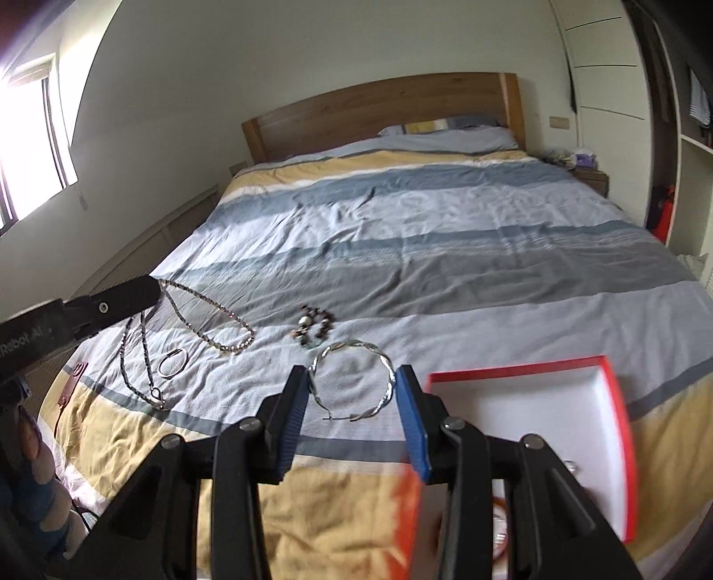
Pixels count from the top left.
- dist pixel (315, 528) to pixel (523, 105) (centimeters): 209.9
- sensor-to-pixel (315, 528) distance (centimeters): 18.3
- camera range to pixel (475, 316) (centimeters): 34.3
